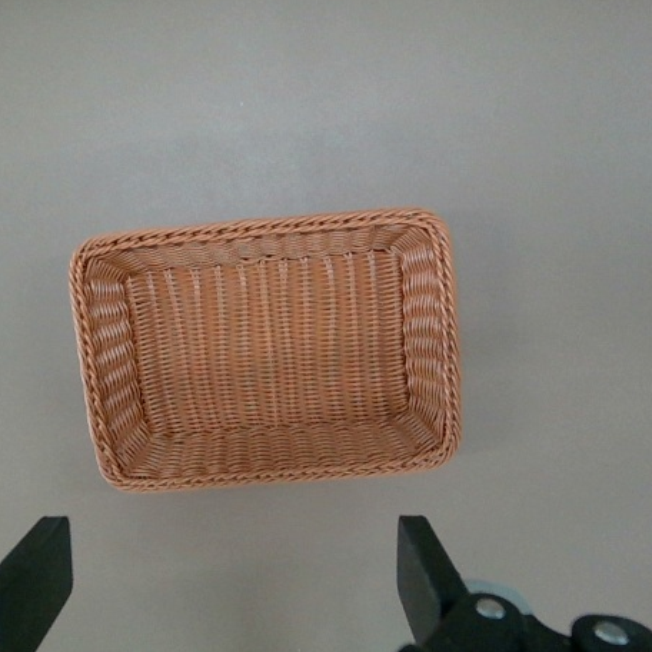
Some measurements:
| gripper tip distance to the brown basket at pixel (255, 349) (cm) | 39.3 |
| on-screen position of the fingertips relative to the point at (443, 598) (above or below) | above |
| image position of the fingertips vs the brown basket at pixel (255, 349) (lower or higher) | lower |
